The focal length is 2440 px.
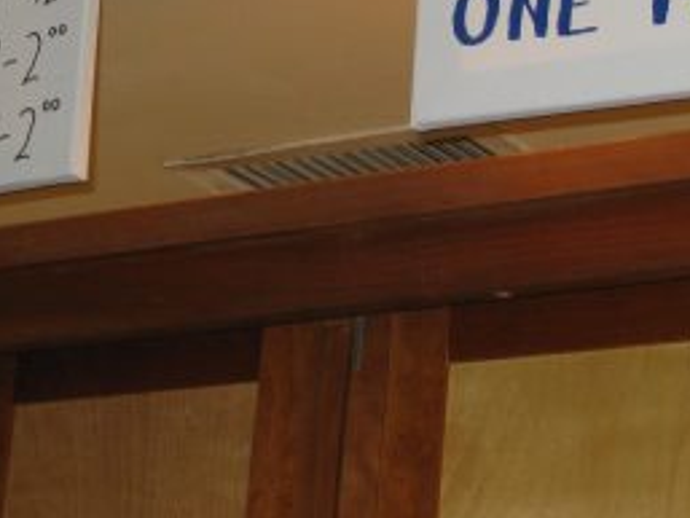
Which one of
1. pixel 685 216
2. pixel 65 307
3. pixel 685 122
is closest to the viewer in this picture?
pixel 685 216

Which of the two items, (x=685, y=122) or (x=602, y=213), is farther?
(x=685, y=122)

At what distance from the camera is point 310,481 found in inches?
107

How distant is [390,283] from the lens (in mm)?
2694

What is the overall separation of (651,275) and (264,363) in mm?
510

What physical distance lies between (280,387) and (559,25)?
57 centimetres

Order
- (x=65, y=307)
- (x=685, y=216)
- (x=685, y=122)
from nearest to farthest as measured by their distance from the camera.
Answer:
(x=685, y=216)
(x=65, y=307)
(x=685, y=122)

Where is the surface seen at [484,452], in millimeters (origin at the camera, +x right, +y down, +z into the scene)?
(149, 206, 2604)

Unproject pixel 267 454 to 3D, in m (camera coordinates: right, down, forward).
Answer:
(-0.09, 0.22, 2.76)

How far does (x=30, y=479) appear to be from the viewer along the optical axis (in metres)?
2.97

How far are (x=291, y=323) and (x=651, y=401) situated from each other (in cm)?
48

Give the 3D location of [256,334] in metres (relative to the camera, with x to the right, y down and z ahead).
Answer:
(-0.10, 0.09, 2.85)

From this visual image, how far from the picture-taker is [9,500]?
299 cm

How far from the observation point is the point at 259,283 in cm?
280

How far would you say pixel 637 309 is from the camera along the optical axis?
255 cm

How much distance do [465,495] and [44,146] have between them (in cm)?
66

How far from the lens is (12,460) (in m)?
3.01

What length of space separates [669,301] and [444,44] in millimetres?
358

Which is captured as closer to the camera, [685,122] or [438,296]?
[438,296]

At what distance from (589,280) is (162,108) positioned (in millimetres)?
1492

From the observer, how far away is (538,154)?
8.56 feet

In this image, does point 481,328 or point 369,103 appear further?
point 369,103

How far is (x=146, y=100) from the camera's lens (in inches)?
153
